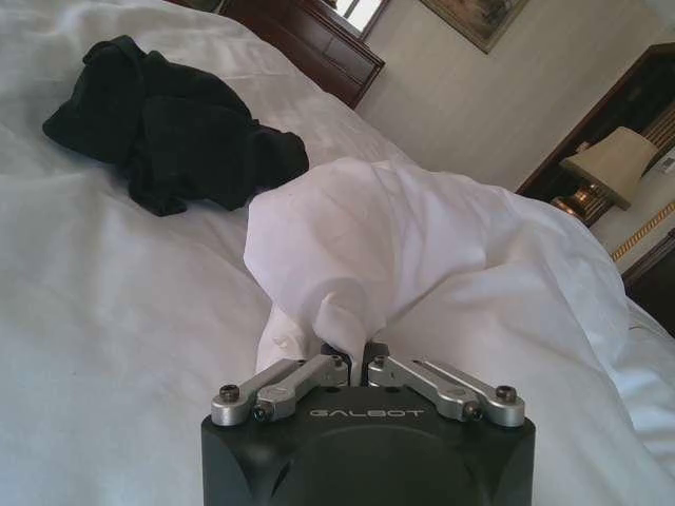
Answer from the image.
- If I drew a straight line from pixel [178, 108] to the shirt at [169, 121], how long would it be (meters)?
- 0.02 meters
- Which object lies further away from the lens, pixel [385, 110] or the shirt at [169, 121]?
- pixel [385, 110]
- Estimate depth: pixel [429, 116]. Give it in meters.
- 3.48 meters
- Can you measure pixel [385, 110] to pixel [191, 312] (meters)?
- 3.52 meters
